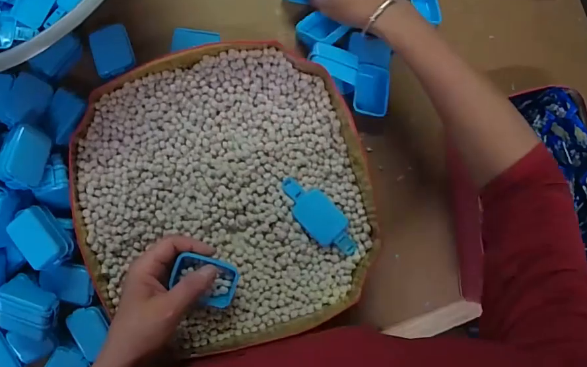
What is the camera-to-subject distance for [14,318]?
306 mm

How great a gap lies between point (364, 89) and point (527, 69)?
29.3cm

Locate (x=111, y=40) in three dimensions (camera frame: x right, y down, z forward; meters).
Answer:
(-0.188, -0.147, 0.373)

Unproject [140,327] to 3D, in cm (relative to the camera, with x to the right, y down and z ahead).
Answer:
(-11.8, 12.2, 30.1)

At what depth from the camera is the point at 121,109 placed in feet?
1.252

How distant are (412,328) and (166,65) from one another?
0.417 metres

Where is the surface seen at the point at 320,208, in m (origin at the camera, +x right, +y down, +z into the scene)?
(0.029, 0.026, 0.431)

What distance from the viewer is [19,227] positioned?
0.308 m

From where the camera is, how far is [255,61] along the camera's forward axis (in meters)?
0.411

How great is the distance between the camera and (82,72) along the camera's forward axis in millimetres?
395

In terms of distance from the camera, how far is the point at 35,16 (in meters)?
0.325

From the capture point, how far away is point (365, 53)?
0.449 metres

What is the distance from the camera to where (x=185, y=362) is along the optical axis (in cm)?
36.7

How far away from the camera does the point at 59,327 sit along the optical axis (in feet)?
1.157
